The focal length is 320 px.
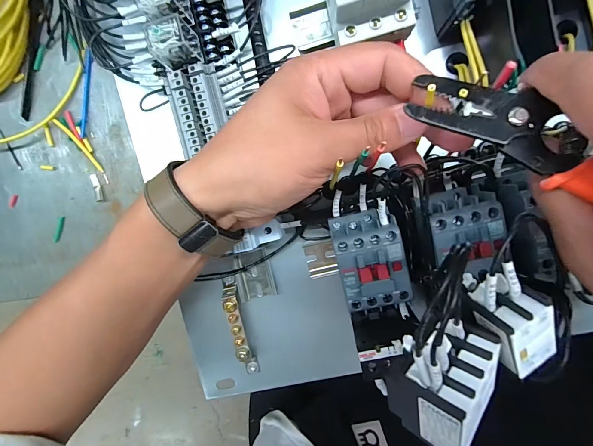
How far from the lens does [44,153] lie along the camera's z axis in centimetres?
32.5

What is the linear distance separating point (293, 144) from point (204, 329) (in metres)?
0.23

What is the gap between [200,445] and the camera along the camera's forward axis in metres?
1.04

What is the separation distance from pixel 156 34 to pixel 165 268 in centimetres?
16.2

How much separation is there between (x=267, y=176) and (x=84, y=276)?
0.14 metres

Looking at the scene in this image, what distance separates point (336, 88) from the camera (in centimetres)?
17.4

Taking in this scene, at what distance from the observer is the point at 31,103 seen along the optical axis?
1.055 feet

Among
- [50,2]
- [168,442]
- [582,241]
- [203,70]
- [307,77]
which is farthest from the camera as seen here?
[168,442]

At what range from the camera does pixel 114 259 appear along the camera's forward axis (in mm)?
192

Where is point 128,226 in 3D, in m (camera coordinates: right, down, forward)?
(-0.100, 0.002, 0.190)

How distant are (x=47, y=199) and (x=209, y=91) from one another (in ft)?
0.73

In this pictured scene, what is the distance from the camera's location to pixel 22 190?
333mm

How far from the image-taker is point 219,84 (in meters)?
0.26

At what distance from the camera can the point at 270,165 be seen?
163 millimetres

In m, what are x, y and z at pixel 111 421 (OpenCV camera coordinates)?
(-0.605, 0.647, 1.039)

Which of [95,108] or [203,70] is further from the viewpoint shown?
[95,108]

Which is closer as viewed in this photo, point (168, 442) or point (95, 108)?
point (95, 108)

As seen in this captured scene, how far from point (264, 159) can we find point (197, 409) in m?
1.11

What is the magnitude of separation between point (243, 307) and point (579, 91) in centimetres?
27.8

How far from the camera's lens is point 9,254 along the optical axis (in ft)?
1.12

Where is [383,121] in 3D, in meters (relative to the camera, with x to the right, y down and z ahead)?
(0.047, -0.054, 0.171)

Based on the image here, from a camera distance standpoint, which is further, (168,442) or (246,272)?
(168,442)

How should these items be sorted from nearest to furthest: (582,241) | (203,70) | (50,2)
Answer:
(582,241) → (203,70) → (50,2)
